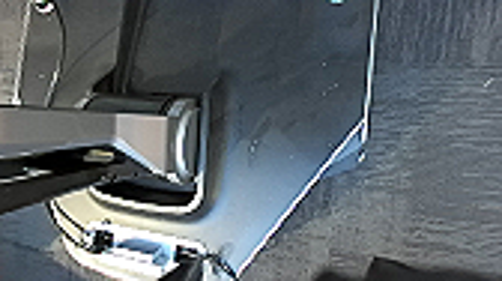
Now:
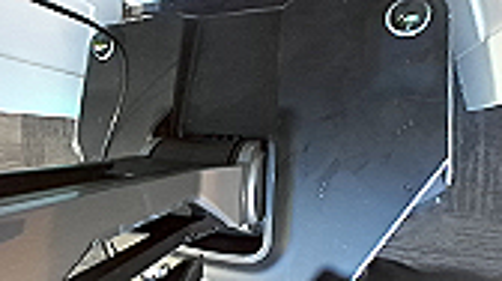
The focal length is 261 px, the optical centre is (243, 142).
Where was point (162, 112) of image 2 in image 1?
[105, 69]
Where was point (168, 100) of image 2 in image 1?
[112, 58]
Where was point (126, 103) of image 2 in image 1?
[67, 59]
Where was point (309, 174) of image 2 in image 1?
[242, 132]
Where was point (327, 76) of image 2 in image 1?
[264, 38]
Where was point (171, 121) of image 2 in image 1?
[114, 79]
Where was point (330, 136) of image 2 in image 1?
[263, 96]
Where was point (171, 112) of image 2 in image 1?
[114, 70]
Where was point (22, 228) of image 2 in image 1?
out of view
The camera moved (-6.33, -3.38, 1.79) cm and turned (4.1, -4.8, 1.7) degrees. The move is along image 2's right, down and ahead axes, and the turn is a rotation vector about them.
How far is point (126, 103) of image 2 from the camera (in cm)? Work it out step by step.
In image 1: (67, 59)
Lens distortion: small
Corrected for the turn = (67, 59) rotated by (-4.1, 4.8, -1.7) degrees = (98, 87)
Shift in x = 98 − 126 = -28 px
Pixels from centre = 98 − 243 = -145 px
Depth = (focal length × move right − pixels from centre × move ahead) / shift = (261 × (-6.33) − (-145) × 1.79) / (-28) = (-1652.13 − (-259.55)) / (-28) = -1392.58 / (-28) = 49.7 cm
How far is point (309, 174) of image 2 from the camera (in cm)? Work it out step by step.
In image 1: (242, 132)
Lens distortion: small
Corrected for the turn = (242, 132) rotated by (-4.1, 4.8, -1.7) degrees = (264, 150)
Shift in x = 264 − 309 = -45 px
Pixels from centre = 264 − 243 = 21 px
Depth = (focal length × move right − pixels from centre × move ahead) / shift = (261 × (-6.33) − 21 × 1.79) / (-45) = (-1652.13 − 37.59) / (-45) = -1689.72 / (-45) = 37.5 cm
